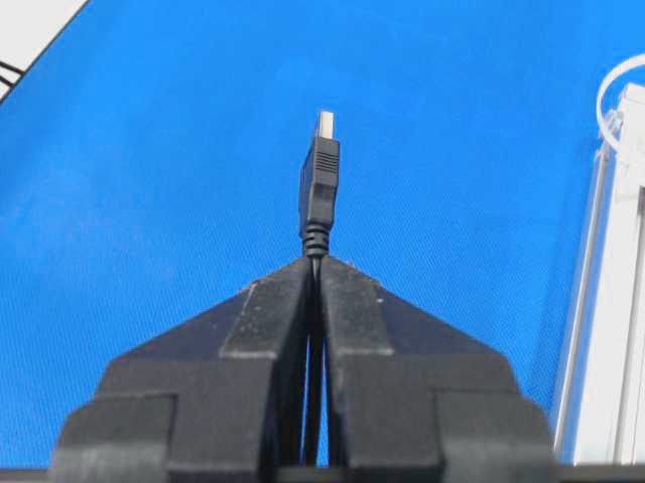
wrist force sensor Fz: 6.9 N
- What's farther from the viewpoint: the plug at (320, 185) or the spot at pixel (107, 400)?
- The plug at (320, 185)
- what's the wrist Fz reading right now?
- 6.9 N
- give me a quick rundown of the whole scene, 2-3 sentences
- Two dark gripper fingers are pinching a black cable, with its connector and light-coloured tip pointing away from the camera. The background is a blue textured surface. A white object with a clear strip and a looped pale cord or tube is along the right edge, and part of a pale object shows in the top left corner.
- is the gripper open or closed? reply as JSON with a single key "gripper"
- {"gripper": "closed"}
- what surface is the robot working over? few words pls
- a blue textured surface
